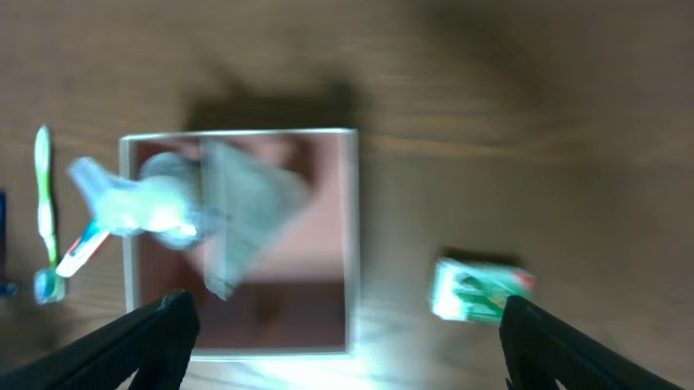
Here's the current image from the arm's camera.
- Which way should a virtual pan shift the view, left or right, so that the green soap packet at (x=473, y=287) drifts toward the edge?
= left
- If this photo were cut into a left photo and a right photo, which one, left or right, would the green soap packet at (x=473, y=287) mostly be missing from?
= left
